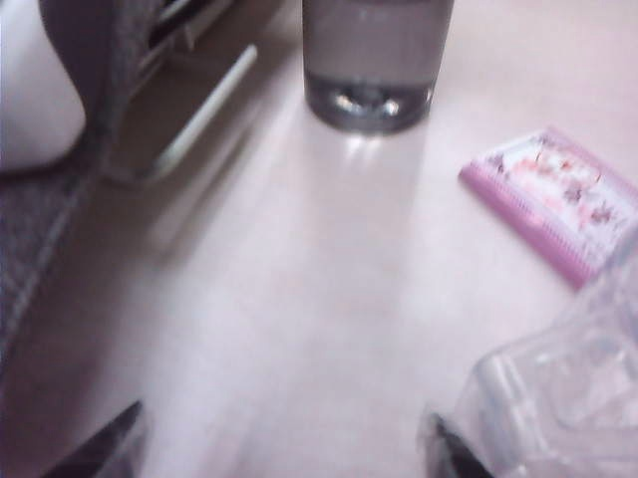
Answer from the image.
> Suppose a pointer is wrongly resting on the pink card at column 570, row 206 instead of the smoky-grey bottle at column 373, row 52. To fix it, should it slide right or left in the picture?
Left
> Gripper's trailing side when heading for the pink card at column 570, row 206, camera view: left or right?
Left
